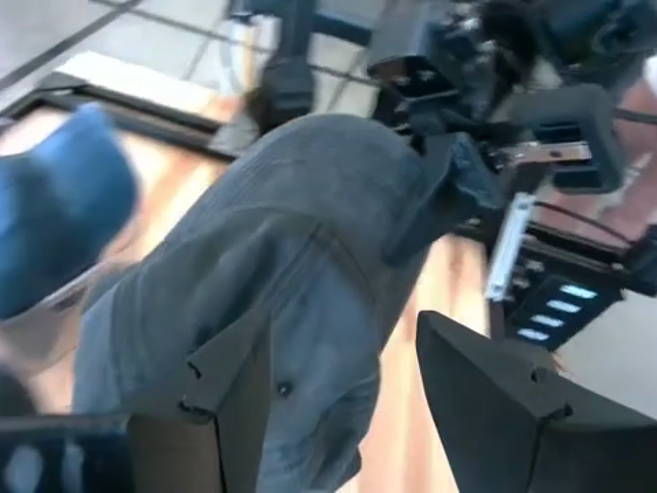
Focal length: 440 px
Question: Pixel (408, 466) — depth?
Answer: About 46.4 cm

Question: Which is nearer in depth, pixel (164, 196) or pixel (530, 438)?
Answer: Pixel (530, 438)

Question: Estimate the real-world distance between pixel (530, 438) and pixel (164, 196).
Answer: About 65.9 cm

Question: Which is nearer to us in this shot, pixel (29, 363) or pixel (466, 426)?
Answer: Pixel (466, 426)

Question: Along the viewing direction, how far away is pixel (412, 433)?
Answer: About 49.1 cm

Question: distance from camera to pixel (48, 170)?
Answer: About 40.5 cm

